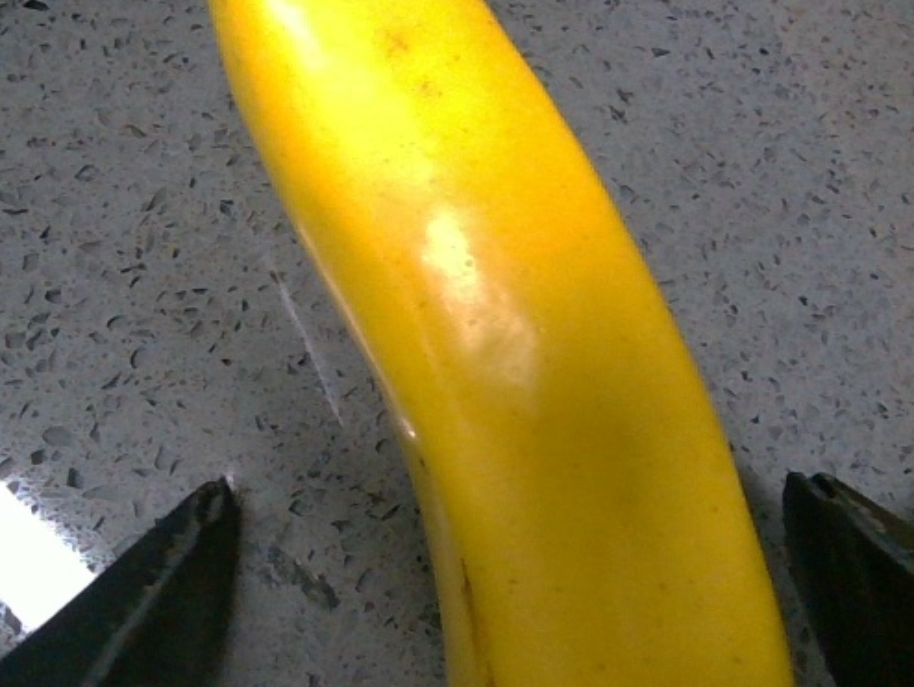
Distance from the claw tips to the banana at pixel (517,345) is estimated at 33 millimeters.
